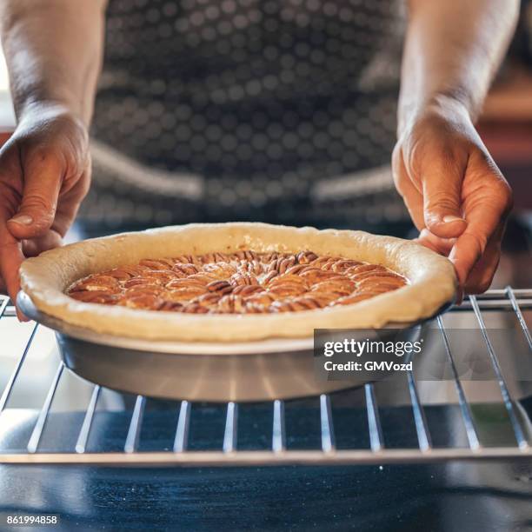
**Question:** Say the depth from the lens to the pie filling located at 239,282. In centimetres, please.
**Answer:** 76.8

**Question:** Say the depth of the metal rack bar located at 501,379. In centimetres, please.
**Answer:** 69.7

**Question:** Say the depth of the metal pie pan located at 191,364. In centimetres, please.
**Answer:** 64.8

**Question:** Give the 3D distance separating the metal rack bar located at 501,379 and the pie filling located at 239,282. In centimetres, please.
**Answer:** 18.3

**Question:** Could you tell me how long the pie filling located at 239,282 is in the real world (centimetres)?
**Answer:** 22.5

